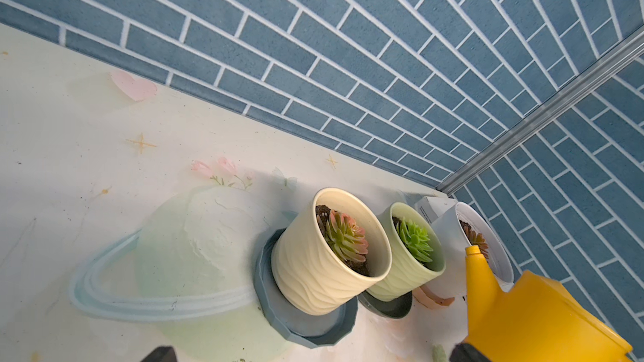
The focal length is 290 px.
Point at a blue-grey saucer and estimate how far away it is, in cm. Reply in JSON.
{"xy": [306, 329], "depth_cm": 31.0}
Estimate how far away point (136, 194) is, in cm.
29.4
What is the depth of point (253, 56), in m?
0.444
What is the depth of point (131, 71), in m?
0.418
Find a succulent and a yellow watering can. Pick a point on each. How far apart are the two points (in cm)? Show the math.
Succulent: at (414, 237), depth ≈ 37.5 cm
Yellow watering can: at (533, 331), depth ≈ 26.6 cm
Offset in the image plane ≈ 9.7 cm
Depth offset = 37.5 − 26.6 = 10.9 cm
Straight-line distance = √(offset in the image plane² + depth offset²) = √(9.7² + 10.9²) = 14.6 cm
